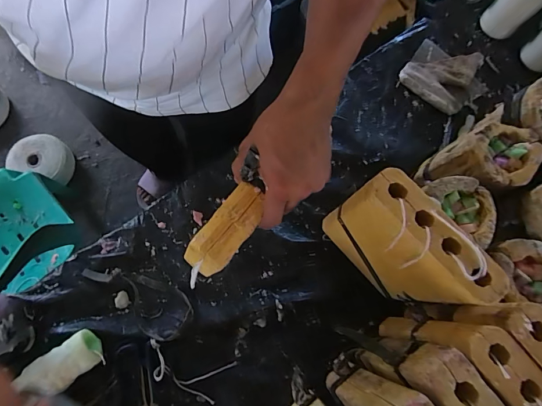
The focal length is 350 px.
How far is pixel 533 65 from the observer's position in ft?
2.037

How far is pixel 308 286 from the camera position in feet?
1.750

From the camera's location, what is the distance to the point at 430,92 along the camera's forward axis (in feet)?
2.015

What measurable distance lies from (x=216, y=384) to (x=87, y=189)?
980 mm

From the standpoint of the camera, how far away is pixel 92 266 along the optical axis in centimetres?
50.1

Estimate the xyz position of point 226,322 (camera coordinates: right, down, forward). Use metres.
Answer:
(-0.067, 0.175, 0.506)

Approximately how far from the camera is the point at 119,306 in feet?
1.619

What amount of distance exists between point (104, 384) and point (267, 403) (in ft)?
0.734

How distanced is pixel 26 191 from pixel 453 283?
95.1cm

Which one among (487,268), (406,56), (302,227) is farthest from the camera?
(406,56)

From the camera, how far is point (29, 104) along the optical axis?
1.258 metres

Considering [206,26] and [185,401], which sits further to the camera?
[185,401]

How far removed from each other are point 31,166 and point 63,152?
0.114 metres

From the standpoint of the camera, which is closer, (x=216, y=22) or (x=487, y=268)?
(x=216, y=22)

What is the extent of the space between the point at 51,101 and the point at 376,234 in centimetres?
135.6

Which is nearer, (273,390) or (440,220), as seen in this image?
(440,220)

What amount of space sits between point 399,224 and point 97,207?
1.132m

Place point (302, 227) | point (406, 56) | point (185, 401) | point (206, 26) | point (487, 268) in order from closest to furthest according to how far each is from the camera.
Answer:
point (206, 26) < point (487, 268) < point (185, 401) < point (302, 227) < point (406, 56)

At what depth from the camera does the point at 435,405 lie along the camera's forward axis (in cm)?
32.4

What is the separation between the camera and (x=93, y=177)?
123.2cm

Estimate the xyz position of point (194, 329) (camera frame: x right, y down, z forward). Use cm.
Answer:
(-11.0, 18.2, 49.2)

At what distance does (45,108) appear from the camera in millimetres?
1262

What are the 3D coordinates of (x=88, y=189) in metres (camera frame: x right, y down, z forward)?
(-0.664, -0.049, 1.208)
